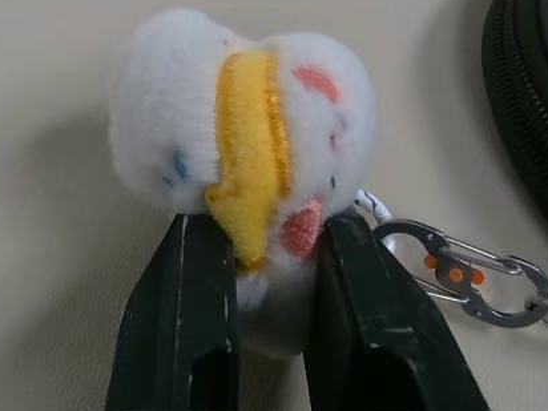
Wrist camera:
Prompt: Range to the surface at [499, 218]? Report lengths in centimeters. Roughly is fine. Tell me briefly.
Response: About 13 cm.

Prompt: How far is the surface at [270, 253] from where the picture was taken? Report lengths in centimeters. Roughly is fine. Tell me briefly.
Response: Depth: 8 cm.

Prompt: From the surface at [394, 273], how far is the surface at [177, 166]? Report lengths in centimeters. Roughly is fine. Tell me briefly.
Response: Just about 3 cm.

